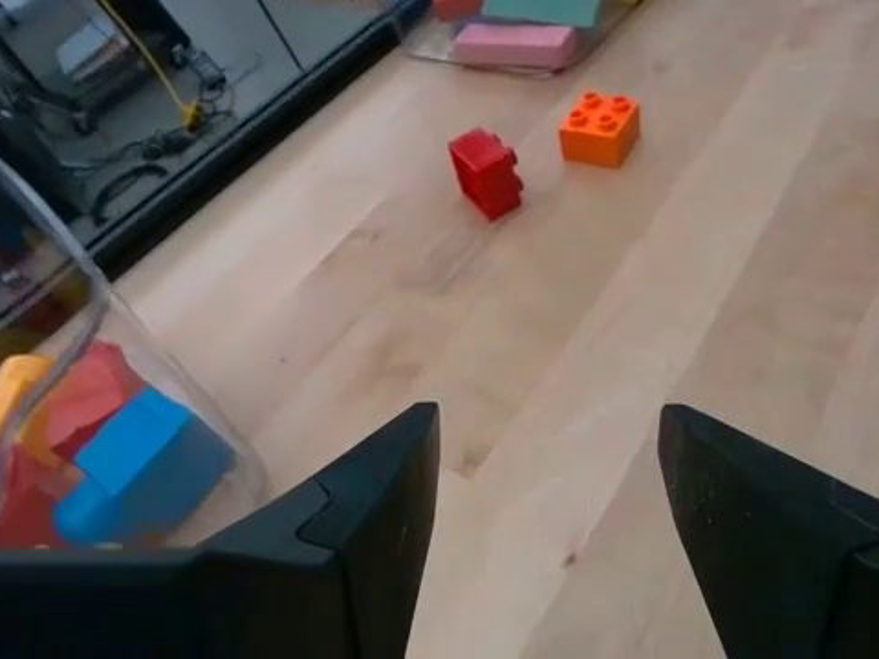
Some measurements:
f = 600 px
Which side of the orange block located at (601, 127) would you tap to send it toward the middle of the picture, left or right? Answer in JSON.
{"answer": "right"}

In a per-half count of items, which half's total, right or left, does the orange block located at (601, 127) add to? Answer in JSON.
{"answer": "right"}

